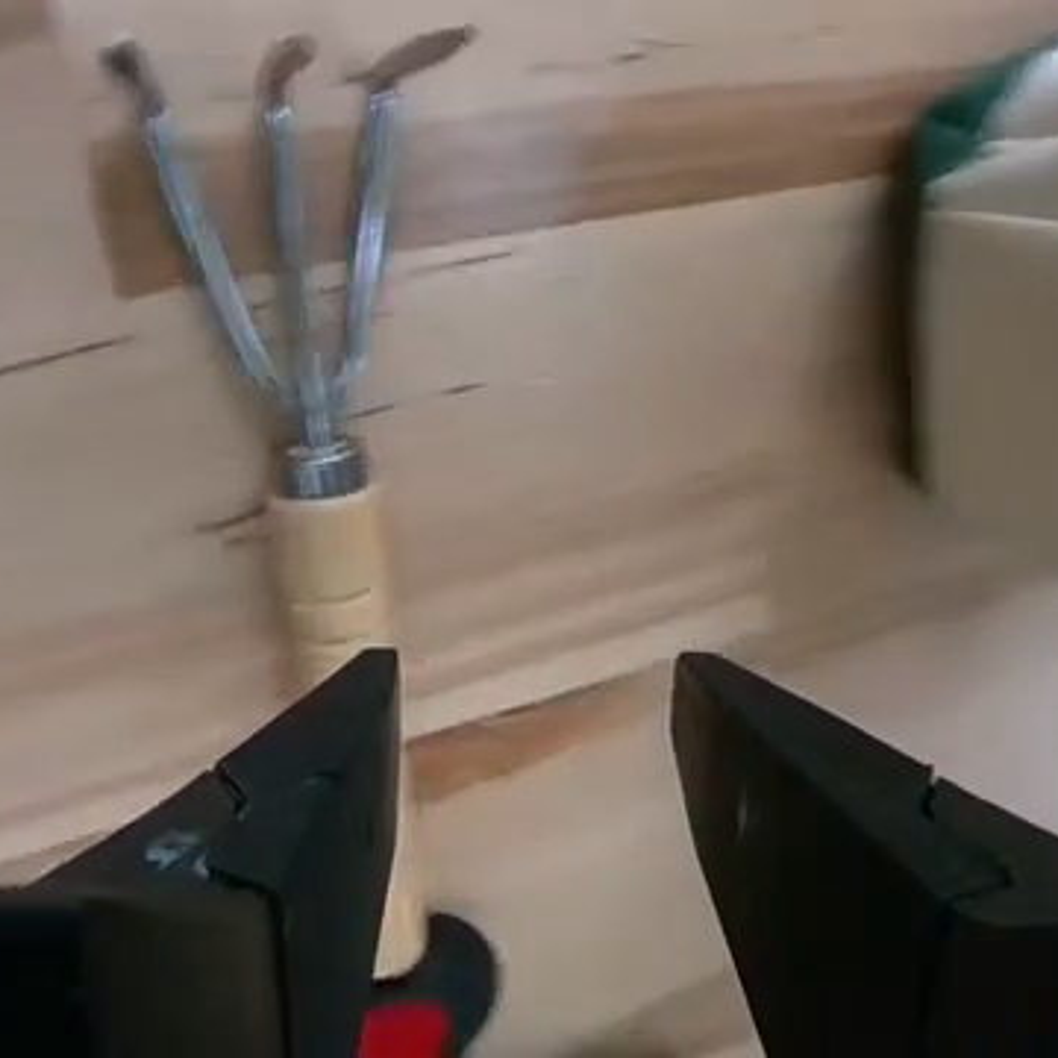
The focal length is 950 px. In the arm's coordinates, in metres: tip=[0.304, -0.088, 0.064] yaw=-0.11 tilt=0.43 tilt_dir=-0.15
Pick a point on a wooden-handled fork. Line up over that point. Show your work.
Wooden-handled fork: pixel (301, 383)
Going straight down, the gripper lands at: (358, 533)
Error right in the picture ≈ -0.007 m
Error up in the picture ≈ 0.024 m
Picture right, in the arm's axes = (cos(yaw), sin(yaw)) = (cos(-0.11), sin(-0.11)) = (0.994, -0.110)
Picture up, in the arm's axes = (-sin(yaw), cos(yaw)) = (0.110, 0.994)
Move = error right * picture right + error up * picture up = -0.007 * (0.994, -0.110) + 0.024 * (0.110, 0.994) = (-0.004, 0.025) m
Goal = tip + move = (0.304, -0.088) + (-0.004, 0.025) = (0.300, -0.063) m
Distance to move = sqrt((-0.004)^2 + 0.025^2) = 0.025 m
Lined up already (within 0.02 m)? 0.025 >= 0.02, so no
